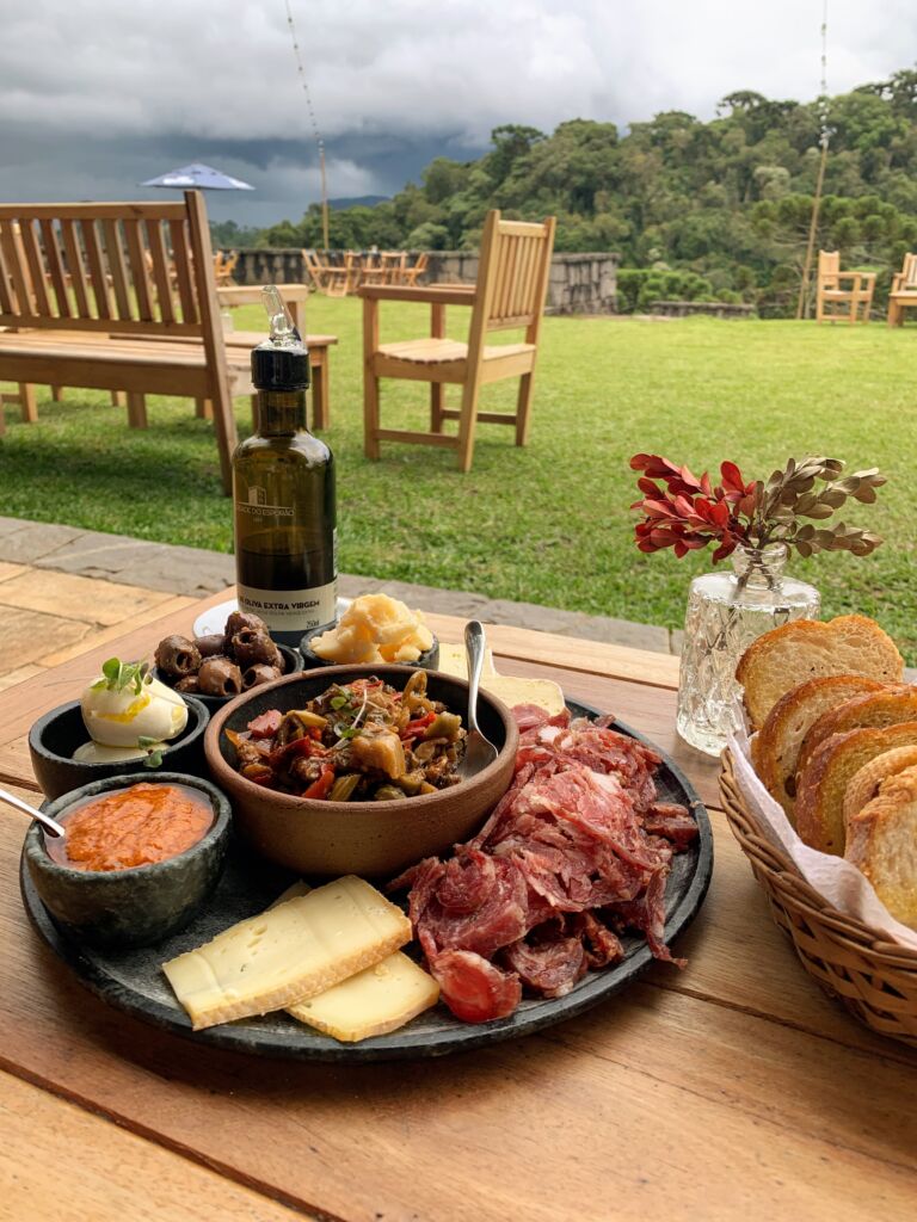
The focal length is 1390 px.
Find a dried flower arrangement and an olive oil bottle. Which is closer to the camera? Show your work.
Dried flower arrangement: pixel (751, 508), depth ~ 89.5 cm
Olive oil bottle: pixel (284, 493), depth ~ 99.3 cm
Comparison: 89.5 < 99.3
Closer to the camera: dried flower arrangement
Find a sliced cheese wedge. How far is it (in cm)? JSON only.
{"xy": [288, 954], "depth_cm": 65.1}
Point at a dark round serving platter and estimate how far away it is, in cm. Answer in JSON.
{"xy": [430, 1026], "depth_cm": 63.4}
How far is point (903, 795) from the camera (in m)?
0.637
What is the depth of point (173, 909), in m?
0.663
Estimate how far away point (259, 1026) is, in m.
0.627
